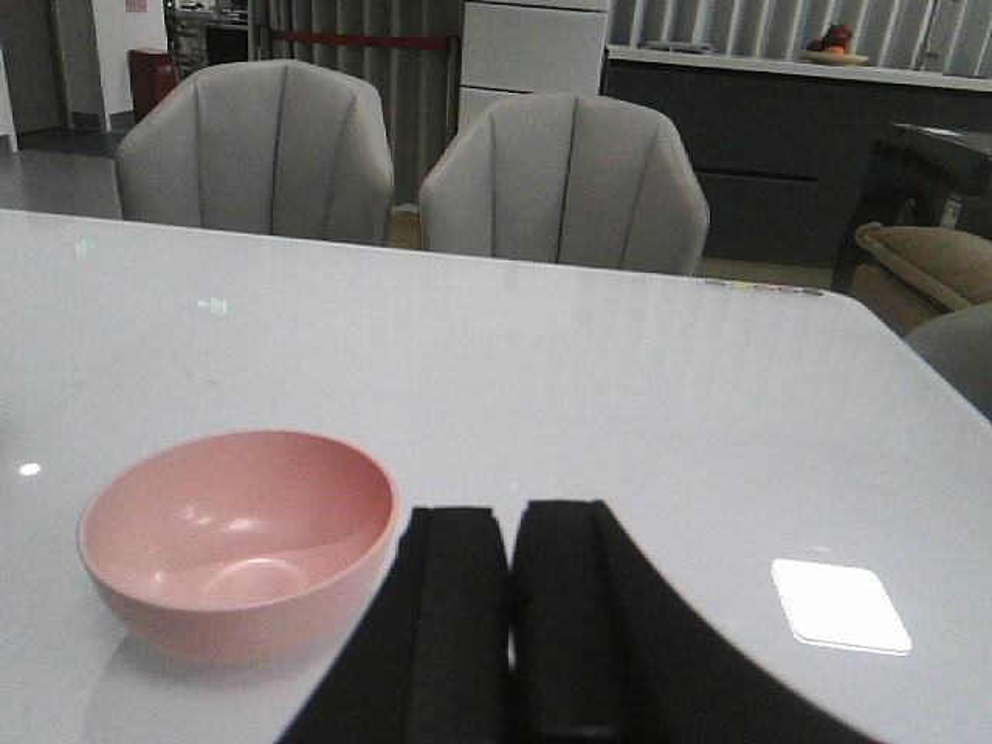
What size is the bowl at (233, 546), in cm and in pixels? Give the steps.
Physical size ≈ 13.4 cm
Edges: (109, 604), (387, 475)
Size in pixels = sqrt((387 - 109)^2 + (604 - 475)^2) = 306 px
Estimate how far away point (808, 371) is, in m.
0.68
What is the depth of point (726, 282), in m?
0.89
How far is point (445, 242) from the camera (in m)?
1.21
